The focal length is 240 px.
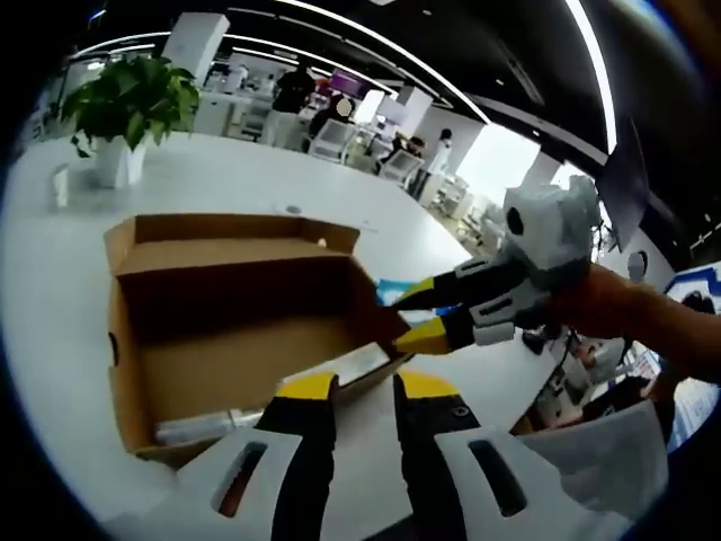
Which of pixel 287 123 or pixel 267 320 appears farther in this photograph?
pixel 287 123

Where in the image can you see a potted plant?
[124,103]

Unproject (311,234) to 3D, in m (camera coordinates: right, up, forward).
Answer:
(-0.098, 0.059, 0.398)

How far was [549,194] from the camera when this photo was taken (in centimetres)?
13.0

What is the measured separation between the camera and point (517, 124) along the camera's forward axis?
3782mm

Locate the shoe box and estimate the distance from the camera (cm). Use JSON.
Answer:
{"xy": [225, 327], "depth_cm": 24.3}

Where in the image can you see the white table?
[45, 283]

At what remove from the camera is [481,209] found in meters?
4.246

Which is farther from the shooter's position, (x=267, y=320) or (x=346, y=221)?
(x=346, y=221)

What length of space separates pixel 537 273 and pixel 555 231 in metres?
0.038

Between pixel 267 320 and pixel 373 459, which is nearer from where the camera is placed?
pixel 373 459

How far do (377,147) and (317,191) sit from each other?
3483mm

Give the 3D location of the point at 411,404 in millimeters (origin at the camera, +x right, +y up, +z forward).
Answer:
(16, -49, 77)

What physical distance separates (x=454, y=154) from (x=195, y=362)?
6.255 meters

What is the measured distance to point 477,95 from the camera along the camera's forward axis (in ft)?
11.740

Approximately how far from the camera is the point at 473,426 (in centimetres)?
6.0

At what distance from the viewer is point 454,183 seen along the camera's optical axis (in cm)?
432.0

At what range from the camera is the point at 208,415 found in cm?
14.2

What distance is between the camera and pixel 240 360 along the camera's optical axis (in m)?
0.223

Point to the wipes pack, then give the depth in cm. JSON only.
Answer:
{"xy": [388, 290], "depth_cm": 39.5}

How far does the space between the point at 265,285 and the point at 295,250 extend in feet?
0.218
